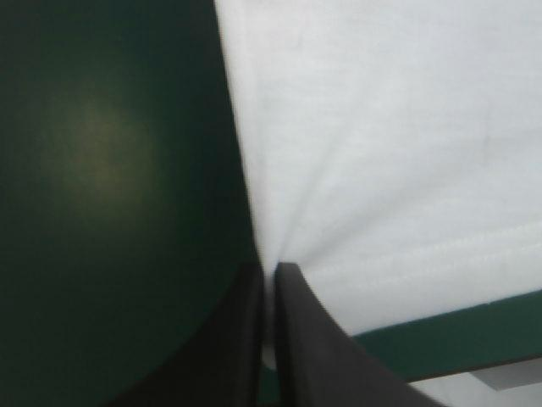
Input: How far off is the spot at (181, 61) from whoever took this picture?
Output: 155mm
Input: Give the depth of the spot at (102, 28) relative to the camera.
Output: 152mm
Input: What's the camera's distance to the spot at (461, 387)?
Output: 186mm
